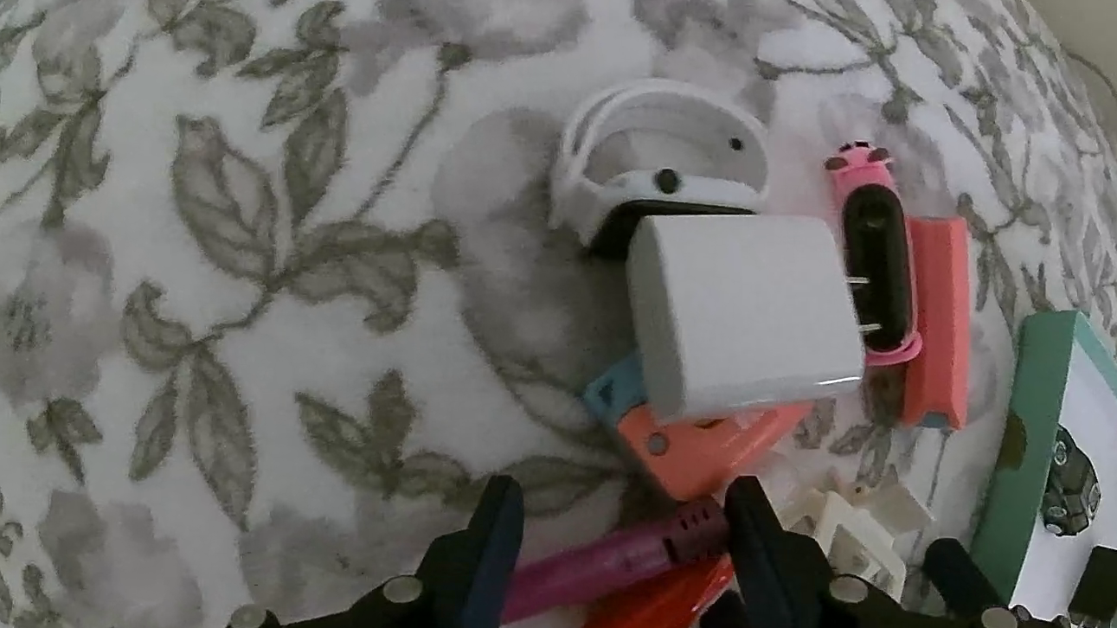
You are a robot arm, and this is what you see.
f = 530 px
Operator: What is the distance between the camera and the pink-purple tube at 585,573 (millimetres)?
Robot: 108 mm
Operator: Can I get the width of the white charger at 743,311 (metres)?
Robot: 0.047 m
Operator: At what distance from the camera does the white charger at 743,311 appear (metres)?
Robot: 0.099 m
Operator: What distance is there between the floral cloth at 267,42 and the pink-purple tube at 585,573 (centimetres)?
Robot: 16.6 cm
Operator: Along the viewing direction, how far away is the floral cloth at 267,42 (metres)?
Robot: 0.108 m
